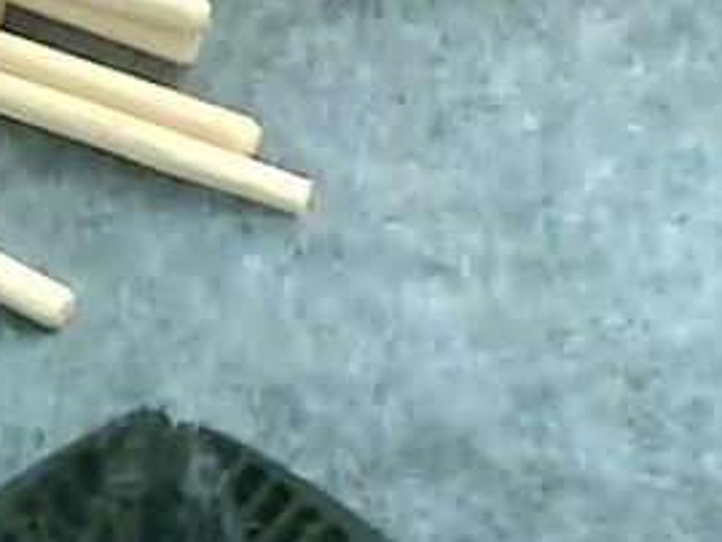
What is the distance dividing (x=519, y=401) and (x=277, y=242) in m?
0.036

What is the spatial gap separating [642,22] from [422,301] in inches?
1.91

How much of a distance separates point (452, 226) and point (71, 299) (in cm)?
5.0

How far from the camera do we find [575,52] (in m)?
0.164

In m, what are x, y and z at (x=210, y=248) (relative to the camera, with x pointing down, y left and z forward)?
(-0.003, 0.020, 0.158)

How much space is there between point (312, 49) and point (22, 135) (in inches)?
1.65

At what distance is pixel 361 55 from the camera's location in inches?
6.51

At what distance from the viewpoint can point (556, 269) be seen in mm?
156

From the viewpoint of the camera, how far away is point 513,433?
0.493 ft

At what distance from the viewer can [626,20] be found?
0.542 feet

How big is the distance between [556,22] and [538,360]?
0.047 metres

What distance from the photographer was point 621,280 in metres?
0.155

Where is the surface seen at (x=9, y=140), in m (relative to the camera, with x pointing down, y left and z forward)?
(-0.018, 0.049, 0.164)

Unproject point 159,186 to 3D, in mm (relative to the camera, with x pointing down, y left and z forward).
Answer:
(-11, 27, 161)

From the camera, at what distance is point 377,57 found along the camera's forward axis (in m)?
0.165

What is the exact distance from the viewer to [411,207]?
0.159 m

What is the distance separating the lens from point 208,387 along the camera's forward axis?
0.153 m
